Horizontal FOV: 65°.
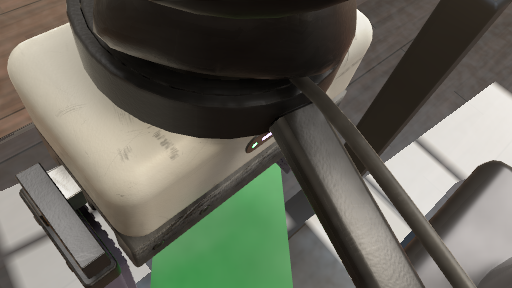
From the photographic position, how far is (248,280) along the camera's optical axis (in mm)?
231

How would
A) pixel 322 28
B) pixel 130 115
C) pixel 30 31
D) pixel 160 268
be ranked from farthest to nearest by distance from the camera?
pixel 30 31, pixel 160 268, pixel 130 115, pixel 322 28

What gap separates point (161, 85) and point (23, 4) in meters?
1.588

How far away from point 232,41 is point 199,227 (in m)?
0.187

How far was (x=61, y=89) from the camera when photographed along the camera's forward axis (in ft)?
0.303

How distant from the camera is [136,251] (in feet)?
0.367

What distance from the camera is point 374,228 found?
0.277 feet

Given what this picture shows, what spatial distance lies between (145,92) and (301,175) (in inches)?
1.45

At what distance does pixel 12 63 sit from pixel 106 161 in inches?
1.45

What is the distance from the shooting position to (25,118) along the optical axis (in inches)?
45.80

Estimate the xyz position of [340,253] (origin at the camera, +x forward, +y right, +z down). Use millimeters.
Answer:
(86, 18, 23)

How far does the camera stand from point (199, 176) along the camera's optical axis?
102mm

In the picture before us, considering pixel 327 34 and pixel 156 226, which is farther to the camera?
pixel 156 226

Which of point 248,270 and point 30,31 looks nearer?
point 248,270

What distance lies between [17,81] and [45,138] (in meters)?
0.022

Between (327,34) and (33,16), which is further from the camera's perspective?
(33,16)

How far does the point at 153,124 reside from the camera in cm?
9.1

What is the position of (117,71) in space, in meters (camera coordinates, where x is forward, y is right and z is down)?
(0.083, -0.028, -0.015)

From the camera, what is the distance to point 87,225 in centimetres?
13.1

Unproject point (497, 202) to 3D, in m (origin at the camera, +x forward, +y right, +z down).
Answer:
(0.266, 0.158, 0.038)

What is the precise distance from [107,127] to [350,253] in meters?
0.058

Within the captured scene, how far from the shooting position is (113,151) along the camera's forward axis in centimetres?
8.6

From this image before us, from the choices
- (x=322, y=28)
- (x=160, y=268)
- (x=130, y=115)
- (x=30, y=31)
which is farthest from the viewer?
(x=30, y=31)
